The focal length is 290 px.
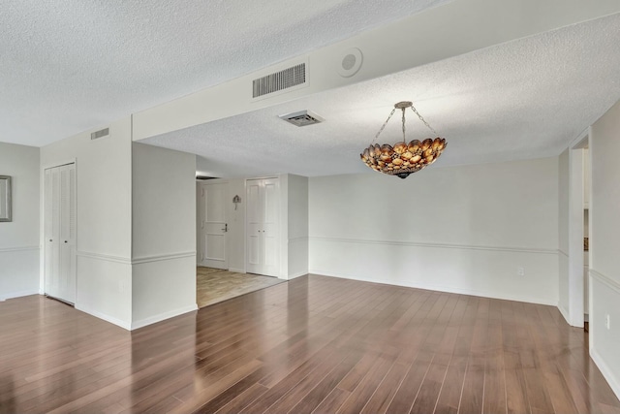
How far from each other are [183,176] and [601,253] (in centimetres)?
465

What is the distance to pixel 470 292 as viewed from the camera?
191 inches

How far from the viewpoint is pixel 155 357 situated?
273 cm

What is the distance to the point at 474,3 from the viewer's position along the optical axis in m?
1.48

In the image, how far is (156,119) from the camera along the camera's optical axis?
305cm

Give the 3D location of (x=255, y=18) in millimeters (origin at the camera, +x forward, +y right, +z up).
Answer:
(1637, -311, 1067)

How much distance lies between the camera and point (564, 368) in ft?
8.34

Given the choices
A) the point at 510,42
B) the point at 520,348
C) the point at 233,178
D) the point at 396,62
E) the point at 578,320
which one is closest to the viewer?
the point at 510,42

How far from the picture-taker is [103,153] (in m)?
3.72

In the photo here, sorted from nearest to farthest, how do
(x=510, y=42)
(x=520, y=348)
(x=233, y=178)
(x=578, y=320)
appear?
(x=510, y=42)
(x=520, y=348)
(x=578, y=320)
(x=233, y=178)

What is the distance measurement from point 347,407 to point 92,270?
146 inches

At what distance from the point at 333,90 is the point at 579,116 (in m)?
2.30

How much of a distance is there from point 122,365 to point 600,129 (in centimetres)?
475

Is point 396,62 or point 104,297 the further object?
point 104,297

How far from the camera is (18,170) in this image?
15.3 ft

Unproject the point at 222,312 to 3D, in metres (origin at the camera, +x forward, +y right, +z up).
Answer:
(3.97, -1.21, -1.45)

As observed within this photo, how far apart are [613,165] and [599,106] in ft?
1.58

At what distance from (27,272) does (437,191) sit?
7080 millimetres

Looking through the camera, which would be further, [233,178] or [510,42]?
[233,178]

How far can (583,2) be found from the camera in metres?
1.29

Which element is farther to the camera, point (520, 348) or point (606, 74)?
point (520, 348)

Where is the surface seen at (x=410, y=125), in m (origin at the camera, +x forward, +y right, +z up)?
(2.89, 1.00, 0.82)

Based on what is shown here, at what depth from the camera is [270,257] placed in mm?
6277
